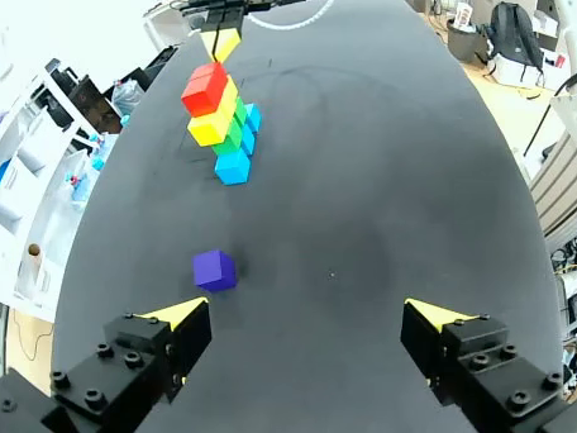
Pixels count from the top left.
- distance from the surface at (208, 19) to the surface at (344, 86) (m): 0.219
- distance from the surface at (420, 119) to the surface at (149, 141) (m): 0.444
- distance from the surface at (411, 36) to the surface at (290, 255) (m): 0.485
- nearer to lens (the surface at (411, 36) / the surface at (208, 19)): surface at (208, 19)
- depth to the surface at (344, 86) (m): 0.358
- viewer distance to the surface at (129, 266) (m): 0.304
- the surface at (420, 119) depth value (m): 0.294
